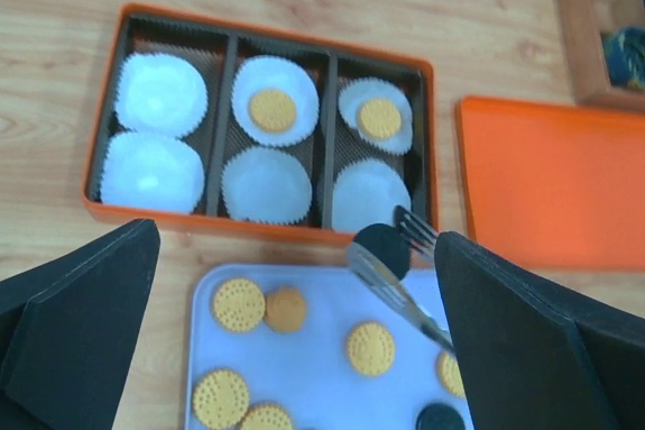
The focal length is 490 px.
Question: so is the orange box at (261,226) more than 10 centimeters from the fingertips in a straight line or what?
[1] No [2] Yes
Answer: 2

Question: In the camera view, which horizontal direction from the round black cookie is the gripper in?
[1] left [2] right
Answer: 1

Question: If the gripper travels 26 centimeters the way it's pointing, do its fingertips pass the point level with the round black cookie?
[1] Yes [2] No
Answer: 1

